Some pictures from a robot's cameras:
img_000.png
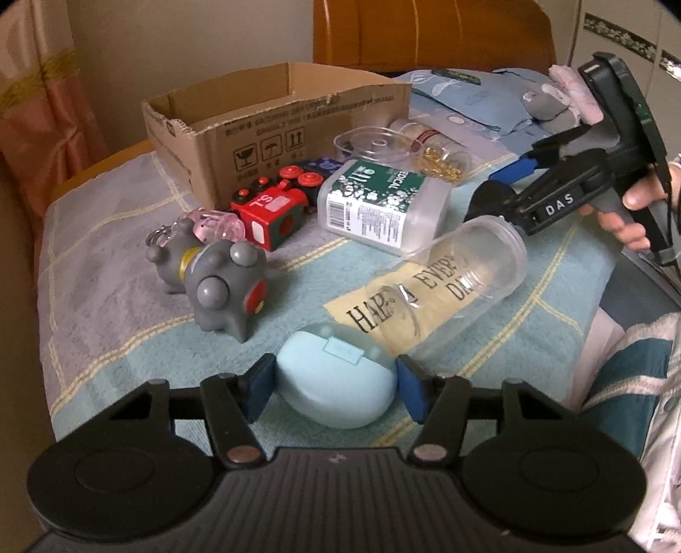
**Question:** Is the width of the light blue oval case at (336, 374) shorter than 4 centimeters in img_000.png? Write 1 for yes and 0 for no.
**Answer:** 0

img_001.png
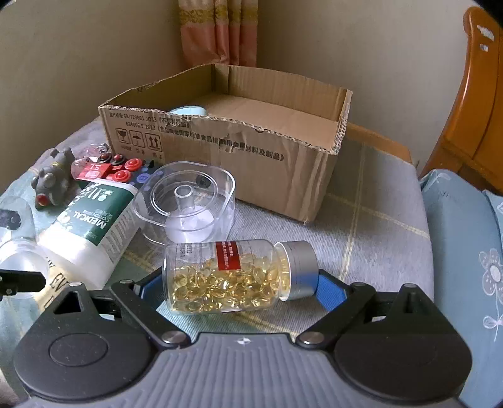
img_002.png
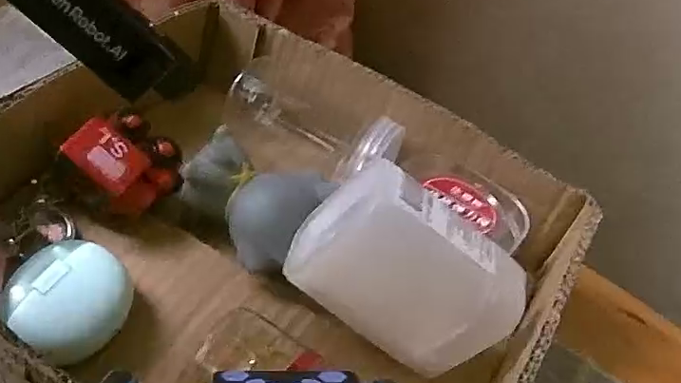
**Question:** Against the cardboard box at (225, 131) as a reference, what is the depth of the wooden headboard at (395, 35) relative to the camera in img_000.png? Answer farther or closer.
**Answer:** Farther

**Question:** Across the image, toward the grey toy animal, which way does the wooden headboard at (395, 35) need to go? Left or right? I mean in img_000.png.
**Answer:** Left

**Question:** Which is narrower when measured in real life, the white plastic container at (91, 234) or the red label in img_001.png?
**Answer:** The red label

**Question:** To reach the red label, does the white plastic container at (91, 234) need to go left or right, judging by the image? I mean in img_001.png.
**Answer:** Right

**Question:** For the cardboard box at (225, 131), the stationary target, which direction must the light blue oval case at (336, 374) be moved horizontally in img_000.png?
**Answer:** Left

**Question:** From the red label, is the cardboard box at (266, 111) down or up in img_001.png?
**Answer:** Up

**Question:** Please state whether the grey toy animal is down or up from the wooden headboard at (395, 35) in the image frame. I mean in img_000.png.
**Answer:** Down

